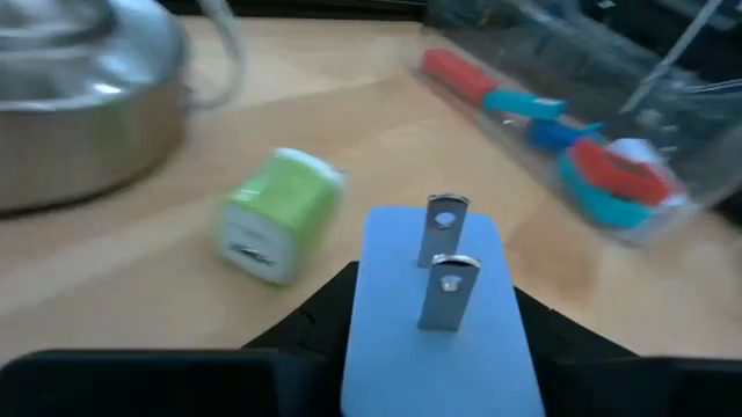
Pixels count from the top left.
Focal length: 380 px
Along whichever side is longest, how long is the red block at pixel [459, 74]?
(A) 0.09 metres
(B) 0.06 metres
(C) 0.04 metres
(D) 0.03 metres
(B)
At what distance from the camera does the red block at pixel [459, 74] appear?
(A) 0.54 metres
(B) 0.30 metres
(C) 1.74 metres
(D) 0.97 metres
(B)
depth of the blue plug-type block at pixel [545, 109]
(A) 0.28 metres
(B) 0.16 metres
(A)
